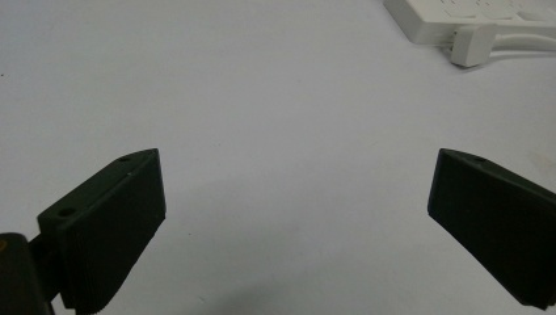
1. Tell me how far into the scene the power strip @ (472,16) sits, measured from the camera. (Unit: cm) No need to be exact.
29
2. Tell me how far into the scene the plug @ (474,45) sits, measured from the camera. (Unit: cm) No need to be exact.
26
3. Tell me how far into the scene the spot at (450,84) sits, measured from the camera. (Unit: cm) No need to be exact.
25
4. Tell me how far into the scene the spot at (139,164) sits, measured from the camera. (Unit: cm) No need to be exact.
8
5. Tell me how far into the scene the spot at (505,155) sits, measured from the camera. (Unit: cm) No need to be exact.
21
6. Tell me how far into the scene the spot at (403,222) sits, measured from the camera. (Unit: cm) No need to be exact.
16
